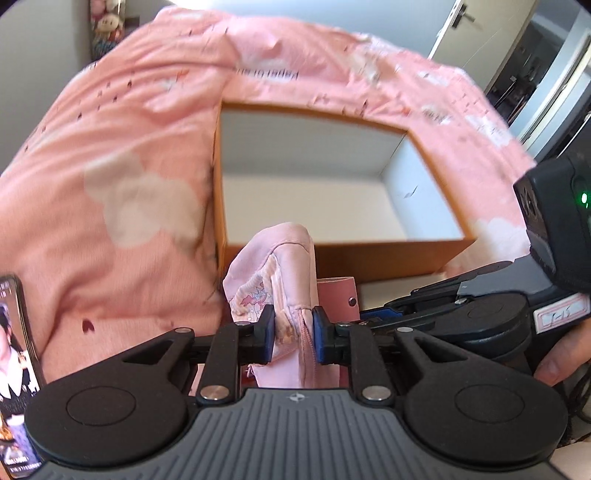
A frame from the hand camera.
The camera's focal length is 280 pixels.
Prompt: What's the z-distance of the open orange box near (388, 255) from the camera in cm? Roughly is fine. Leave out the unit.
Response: 26

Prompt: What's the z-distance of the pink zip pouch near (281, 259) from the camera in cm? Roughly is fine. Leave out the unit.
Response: 16

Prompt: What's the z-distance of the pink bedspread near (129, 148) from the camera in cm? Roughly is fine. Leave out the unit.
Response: 25

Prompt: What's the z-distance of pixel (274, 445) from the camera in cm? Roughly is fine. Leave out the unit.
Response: 4

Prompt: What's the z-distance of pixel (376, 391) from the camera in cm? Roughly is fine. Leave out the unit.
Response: 6

